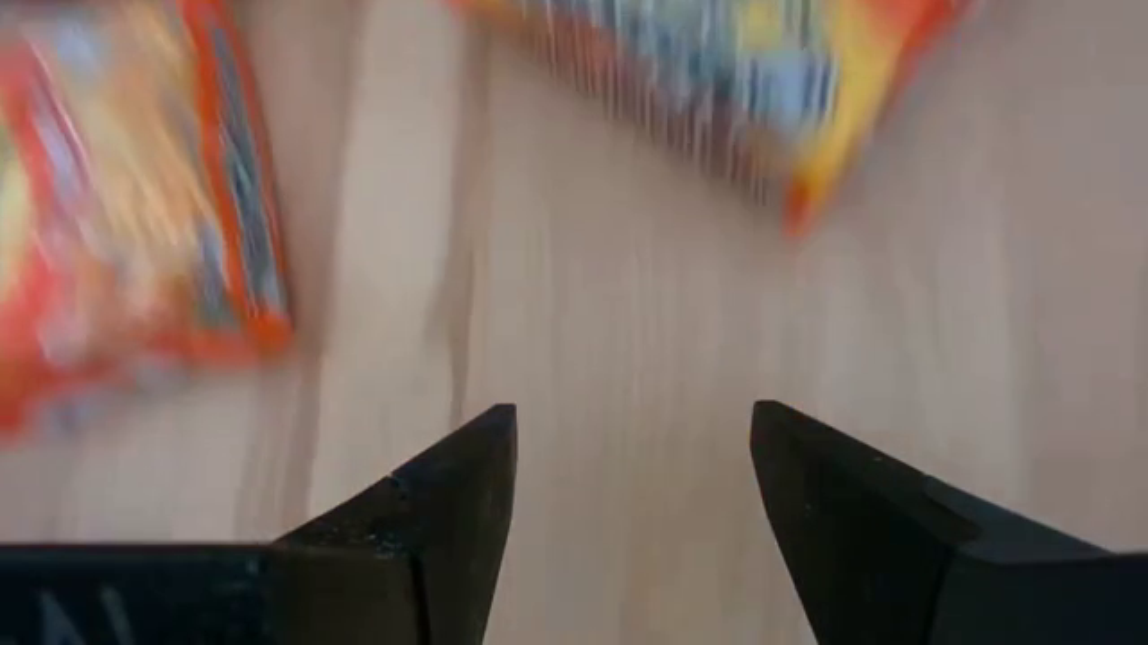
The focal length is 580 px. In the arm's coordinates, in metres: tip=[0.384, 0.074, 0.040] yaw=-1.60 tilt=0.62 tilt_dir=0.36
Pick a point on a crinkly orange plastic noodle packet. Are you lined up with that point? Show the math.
Crinkly orange plastic noodle packet: pixel (140, 253)
Where the gripper would land, going straight down: (661, 432)
Error right in the picture: about -0.137 m
Error up in the picture: about 0.048 m
Picture right, in the arm's axes = (cos(yaw), sin(yaw)) = (cos(-1.60), sin(-1.60)) = (-0.029, -1.000)
Picture up, in the arm's axes = (-sin(yaw), cos(yaw)) = (1.000, -0.029)
Move = error right * picture right + error up * picture up = -0.137 * (-0.029, -1.000) + 0.048 * (1.000, -0.029) = (0.052, 0.136) m
New position = tip + move = (0.384, 0.074) + (0.052, 0.136) = (0.436, 0.210) m
Distance to move = sqrt(0.052^2 + 0.136^2) = 0.146 m
Lined up (within 0.02 m)? 0.146 >= 0.02, so no
